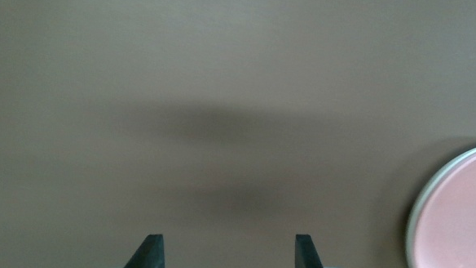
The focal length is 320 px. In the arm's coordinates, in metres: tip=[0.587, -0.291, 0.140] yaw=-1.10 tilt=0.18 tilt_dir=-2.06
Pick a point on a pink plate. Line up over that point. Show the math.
Pink plate: pixel (456, 227)
Spot straight below the gripper: (222, 158)
Gap right in the picture ~ 0.252 m
Gap up in the picture ~ -0.090 m
Picture right, in the arm's axes = (cos(yaw), sin(yaw)) = (cos(-1.10), sin(-1.10)) = (0.454, -0.891)
Picture up, in the arm's axes = (-sin(yaw), cos(yaw)) = (0.891, 0.454)
Move = gap right * picture right + gap up * picture up = 0.252 * (0.454, -0.891) + (-0.090) * (0.891, 0.454) = (0.034, -0.265) m
Target = tip + move = (0.587, -0.291) + (0.034, -0.265) = (0.621, -0.556) m
Distance to move = sqrt(0.034**2 + (-0.265)**2) = 0.267 m
Lined up before the move (within 0.02 m)? 0.267 >= 0.02, so no
